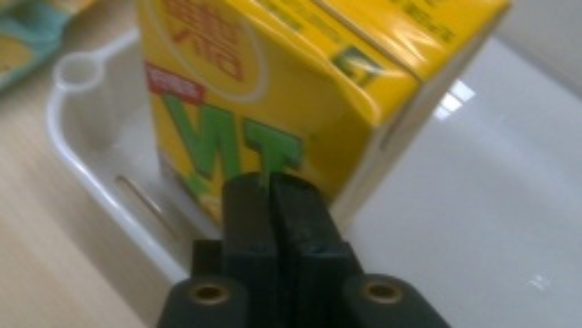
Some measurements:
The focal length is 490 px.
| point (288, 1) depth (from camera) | 9 cm |
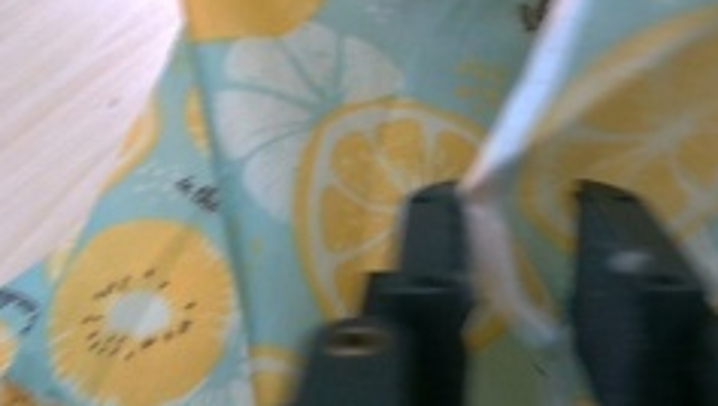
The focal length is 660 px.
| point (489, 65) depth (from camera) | 14 cm |
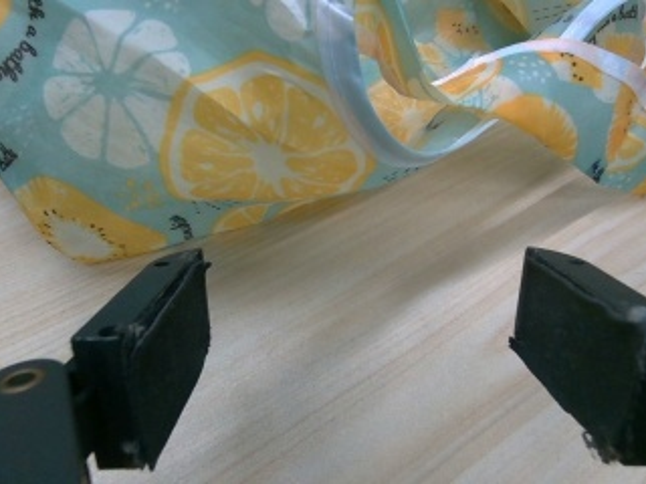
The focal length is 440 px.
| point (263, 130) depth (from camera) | 10 cm |
